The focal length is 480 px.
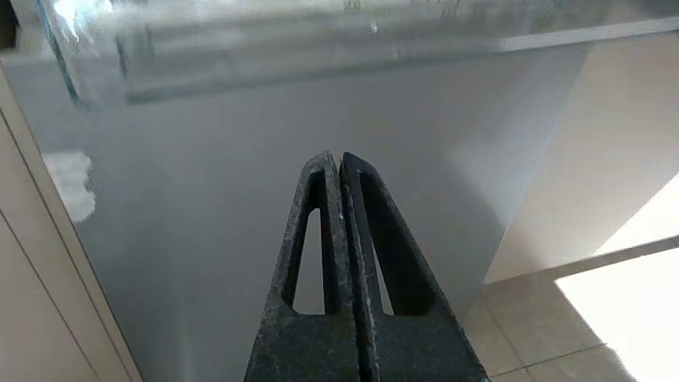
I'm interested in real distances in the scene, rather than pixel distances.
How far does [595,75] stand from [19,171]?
28.93 inches

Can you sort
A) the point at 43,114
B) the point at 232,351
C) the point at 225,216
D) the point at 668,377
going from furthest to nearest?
1. the point at 668,377
2. the point at 232,351
3. the point at 225,216
4. the point at 43,114

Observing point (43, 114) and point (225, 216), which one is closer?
point (43, 114)

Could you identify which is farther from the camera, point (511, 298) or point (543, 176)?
point (511, 298)

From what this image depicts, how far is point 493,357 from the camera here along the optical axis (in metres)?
1.047

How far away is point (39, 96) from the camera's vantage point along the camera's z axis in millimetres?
371

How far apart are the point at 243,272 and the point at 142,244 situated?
0.462ft

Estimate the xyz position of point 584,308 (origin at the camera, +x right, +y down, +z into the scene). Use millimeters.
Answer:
(556, 268, 1149)

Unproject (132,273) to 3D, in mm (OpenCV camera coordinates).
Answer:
(-247, 98, 551)

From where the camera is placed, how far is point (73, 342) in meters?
0.721

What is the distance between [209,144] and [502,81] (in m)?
0.323

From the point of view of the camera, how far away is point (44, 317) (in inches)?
26.05

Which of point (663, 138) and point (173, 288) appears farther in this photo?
point (663, 138)

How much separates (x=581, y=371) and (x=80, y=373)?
0.978 m

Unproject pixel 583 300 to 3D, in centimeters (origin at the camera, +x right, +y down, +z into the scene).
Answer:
(56.0, 25.3, 116.4)

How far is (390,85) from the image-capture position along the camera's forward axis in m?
0.488

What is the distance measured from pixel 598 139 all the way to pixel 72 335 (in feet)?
2.892

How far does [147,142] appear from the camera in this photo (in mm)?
436

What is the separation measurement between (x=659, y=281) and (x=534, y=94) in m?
0.891

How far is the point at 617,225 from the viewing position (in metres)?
1.050

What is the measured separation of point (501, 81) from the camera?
1.772 ft

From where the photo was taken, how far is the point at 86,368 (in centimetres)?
77.9

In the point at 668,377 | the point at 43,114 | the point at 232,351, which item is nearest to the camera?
the point at 43,114
